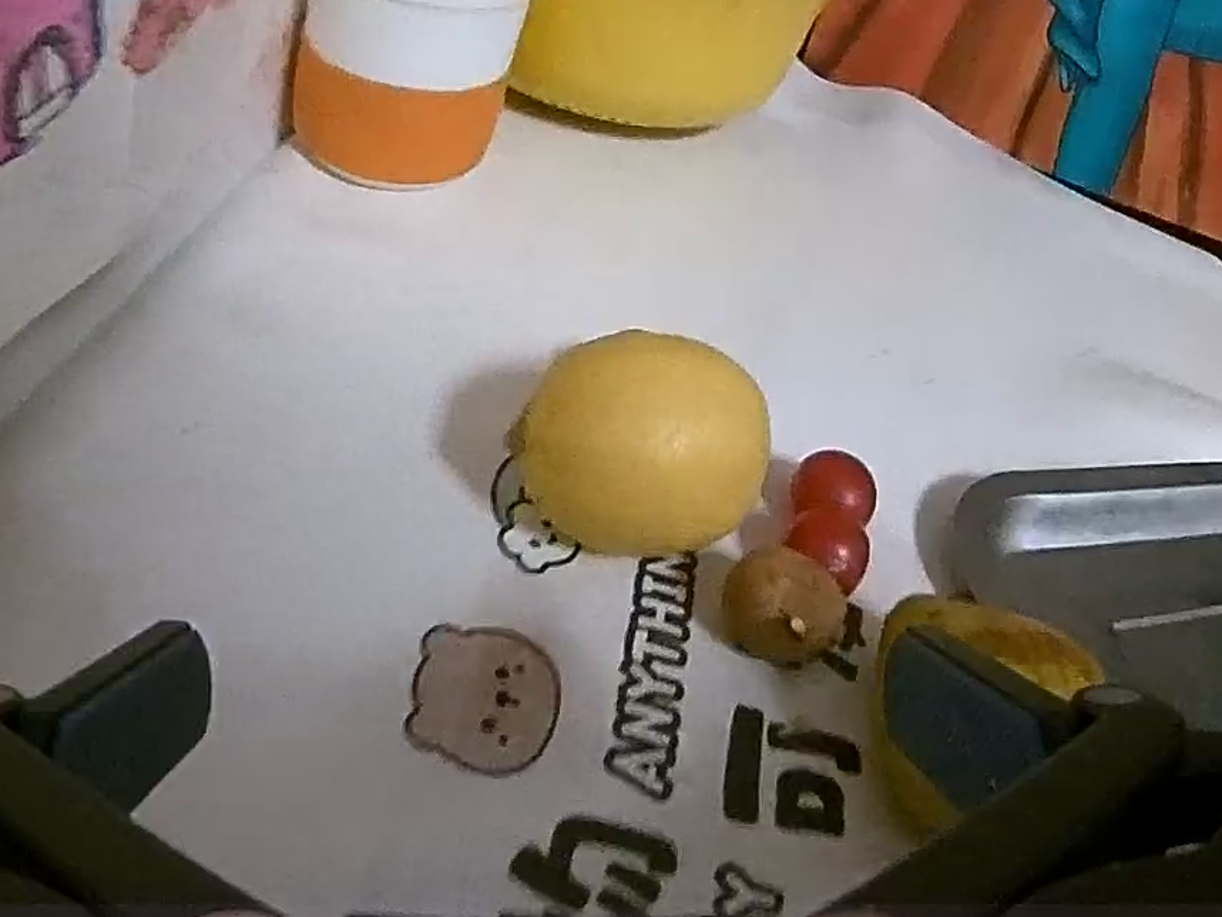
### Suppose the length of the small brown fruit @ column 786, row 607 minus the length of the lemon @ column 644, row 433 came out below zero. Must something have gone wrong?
no

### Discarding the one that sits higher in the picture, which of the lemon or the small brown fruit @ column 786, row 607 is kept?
the small brown fruit

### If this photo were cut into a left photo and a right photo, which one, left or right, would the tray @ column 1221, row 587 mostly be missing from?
left

